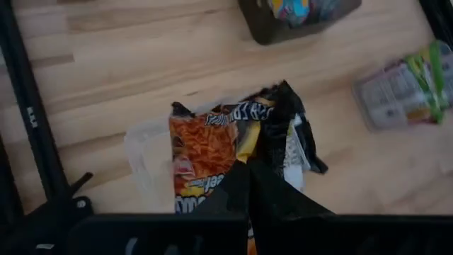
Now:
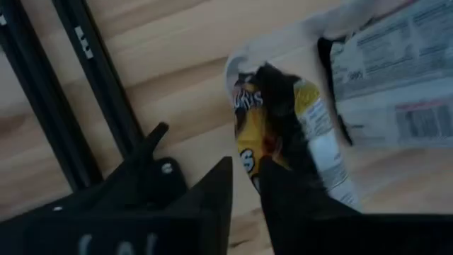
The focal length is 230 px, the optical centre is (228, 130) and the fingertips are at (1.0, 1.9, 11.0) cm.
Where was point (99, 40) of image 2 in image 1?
[44, 115]
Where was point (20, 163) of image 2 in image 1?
out of view
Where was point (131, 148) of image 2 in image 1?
[55, 191]
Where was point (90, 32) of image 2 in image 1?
[38, 110]
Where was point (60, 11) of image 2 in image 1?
[18, 94]
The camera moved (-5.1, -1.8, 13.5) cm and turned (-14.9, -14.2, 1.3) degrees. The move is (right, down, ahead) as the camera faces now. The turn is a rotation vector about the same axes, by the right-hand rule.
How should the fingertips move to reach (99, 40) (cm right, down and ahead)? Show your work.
Match in image 1: (44, 115)
Lens distortion: small, but the shift is too small to rely on once the turn is undone
Depth by eye ≈ 20.3 cm
Right of the camera = (x − centre x) × depth ÷ focal length = (99 − 228) × 20.3 ÷ 230 = -11.4 cm
Down from the camera = (y − centre y) × depth ÷ focal length = (40 − 130) × 20.3 ÷ 230 = -7.9 cm
From the fingertips = (right, down, depth) − fingertips = (-11.4, -7.9, 20.3) − (1.0, 1.9, 11.0) = (-12.4, -9.8, 9.3) cm
If I closed now, would that point be between the fingertips? no
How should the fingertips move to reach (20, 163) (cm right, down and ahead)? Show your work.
Match in image 1: out of view, so can't triangulate
Depth by eye ≈ 21.0 cm
Right of the camera ≈ -19.2 cm
Down from the camera ≈ 3.1 cm
From the fingertips = (right, down, depth) − fingertips = (-19.2, 3.1, 21.0) − (1.0, 1.9, 11.0) = (-20.2, 1.2, 10.0) cm
If I closed now, would that point be between the fingertips? no
